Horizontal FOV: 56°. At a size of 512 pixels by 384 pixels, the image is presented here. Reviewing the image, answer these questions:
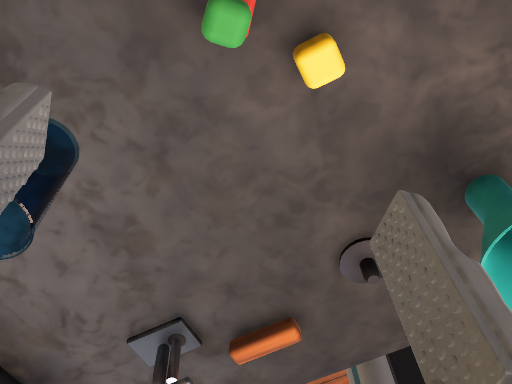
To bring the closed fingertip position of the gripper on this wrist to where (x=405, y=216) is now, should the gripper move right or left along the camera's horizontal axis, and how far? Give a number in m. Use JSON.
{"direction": "right", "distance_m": 0.053}

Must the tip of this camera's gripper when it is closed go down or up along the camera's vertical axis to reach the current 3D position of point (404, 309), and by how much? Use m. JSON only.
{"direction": "down", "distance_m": 0.037}

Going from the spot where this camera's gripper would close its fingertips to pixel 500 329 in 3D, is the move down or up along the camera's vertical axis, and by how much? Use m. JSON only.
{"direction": "down", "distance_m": 0.034}

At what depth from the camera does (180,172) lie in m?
0.470

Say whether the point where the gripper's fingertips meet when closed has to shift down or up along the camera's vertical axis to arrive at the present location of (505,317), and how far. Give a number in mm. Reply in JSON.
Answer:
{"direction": "down", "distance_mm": 33}

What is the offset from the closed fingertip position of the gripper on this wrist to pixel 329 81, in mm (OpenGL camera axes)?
(70, 87, -257)

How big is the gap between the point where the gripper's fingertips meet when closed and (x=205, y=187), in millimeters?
337

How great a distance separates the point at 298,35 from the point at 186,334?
0.362 metres

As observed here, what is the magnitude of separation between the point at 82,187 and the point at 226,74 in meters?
0.183

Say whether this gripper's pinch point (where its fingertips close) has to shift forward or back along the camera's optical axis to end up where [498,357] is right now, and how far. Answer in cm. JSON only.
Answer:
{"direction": "back", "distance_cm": 5.2}

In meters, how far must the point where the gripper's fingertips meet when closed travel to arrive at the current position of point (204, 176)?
0.331

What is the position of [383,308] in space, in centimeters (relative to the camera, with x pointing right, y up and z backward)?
(15.2, -13.9, -57.4)

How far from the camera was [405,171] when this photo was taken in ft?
1.576

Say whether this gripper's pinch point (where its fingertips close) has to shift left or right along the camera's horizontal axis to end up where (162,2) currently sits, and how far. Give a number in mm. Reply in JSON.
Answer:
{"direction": "left", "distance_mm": 67}

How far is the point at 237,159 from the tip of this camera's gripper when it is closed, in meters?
0.321

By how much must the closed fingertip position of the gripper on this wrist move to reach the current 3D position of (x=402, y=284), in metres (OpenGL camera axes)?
(0.050, -0.031, 0.012)

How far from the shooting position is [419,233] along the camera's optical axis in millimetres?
132

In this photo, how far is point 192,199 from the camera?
48.6 centimetres

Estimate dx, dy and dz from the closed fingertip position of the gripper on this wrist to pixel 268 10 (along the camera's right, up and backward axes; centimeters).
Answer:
(1.9, 14.5, -25.2)

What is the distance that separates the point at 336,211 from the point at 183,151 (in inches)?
6.66
